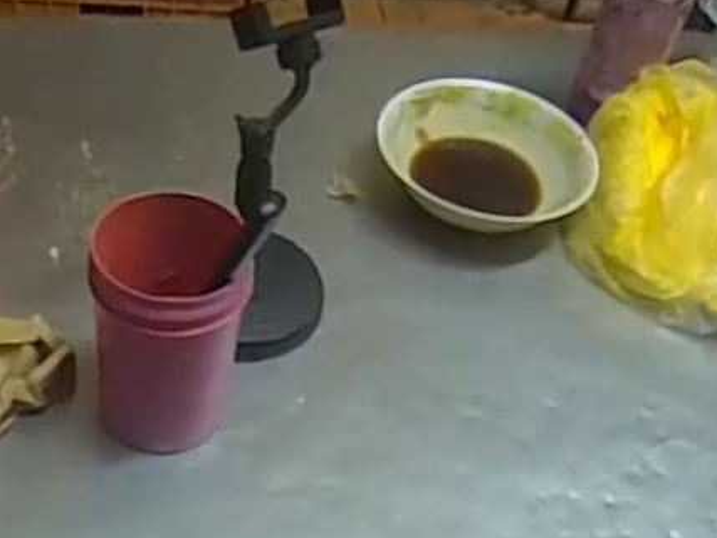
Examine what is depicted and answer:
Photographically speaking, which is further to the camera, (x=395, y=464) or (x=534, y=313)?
(x=534, y=313)

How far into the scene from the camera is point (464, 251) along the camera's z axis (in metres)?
0.813

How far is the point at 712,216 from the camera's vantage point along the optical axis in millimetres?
779

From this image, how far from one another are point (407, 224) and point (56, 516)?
0.349 metres

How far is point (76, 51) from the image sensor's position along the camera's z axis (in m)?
0.875

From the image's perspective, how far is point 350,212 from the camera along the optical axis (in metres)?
0.820

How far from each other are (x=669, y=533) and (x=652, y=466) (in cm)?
4.8

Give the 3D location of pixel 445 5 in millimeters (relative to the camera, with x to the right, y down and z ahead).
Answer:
(193, -582, 2412)

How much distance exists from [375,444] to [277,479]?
6.9 centimetres

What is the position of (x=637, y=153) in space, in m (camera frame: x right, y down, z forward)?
(0.204, -0.084, 0.803)

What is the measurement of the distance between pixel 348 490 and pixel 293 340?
0.117m

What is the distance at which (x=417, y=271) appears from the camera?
0.790 m

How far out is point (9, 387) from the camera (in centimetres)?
63.4

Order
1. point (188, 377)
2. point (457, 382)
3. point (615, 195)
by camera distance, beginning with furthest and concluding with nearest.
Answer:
point (615, 195) > point (457, 382) > point (188, 377)

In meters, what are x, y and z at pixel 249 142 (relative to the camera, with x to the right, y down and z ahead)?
(-0.066, -0.076, 0.650)

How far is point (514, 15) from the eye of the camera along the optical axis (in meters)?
2.418

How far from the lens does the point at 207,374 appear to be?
62.4 centimetres

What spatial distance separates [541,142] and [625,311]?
15.8 centimetres

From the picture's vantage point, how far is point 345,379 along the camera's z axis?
71.4 centimetres

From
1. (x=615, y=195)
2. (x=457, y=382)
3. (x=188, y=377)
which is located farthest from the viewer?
(x=615, y=195)

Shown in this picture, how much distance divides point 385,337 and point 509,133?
22.6 centimetres

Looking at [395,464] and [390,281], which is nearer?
[395,464]

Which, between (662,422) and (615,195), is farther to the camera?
(615,195)
